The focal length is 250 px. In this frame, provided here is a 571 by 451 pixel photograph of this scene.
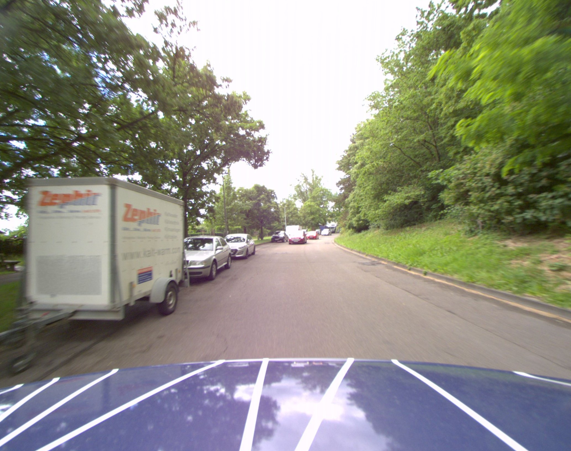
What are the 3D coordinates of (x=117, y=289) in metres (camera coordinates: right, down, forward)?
(-2.53, 0.95, 3.53)

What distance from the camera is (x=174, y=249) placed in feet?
17.9

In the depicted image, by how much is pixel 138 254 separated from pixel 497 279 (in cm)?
799

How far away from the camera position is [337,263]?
1265 centimetres

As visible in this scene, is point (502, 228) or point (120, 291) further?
point (502, 228)

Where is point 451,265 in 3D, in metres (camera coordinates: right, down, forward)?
(4.86, 1.20, 7.84)

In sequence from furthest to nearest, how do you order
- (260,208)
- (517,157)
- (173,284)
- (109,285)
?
(260,208)
(517,157)
(173,284)
(109,285)

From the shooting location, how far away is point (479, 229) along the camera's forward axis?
1030 cm

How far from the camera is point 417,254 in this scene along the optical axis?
10289 mm

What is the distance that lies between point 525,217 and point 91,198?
10.5 meters

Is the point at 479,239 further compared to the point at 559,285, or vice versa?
the point at 479,239

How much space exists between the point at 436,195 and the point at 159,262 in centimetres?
1609

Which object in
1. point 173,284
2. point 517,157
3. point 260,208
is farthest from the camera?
point 260,208

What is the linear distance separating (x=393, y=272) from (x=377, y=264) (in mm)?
2176

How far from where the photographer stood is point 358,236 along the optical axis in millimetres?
25769

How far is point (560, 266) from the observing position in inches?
239

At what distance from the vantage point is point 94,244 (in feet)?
10.9

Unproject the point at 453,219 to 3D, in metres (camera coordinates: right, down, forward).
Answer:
(9.25, -0.30, 14.81)

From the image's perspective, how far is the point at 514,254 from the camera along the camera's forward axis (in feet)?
24.7

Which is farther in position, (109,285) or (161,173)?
(161,173)

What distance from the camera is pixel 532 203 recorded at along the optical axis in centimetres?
764

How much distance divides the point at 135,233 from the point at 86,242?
84 cm

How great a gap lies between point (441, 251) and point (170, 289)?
9.78m
